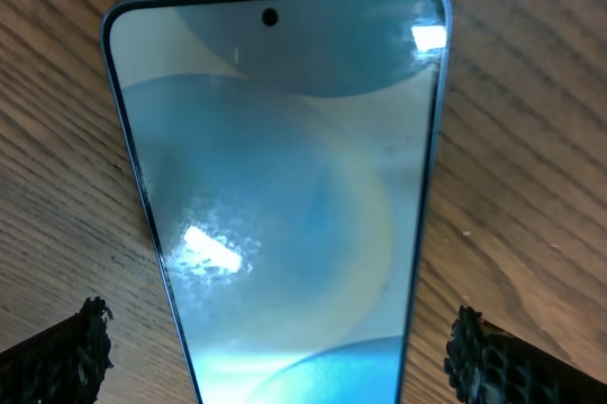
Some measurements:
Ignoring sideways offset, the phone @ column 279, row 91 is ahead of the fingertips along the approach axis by 0.7 in.
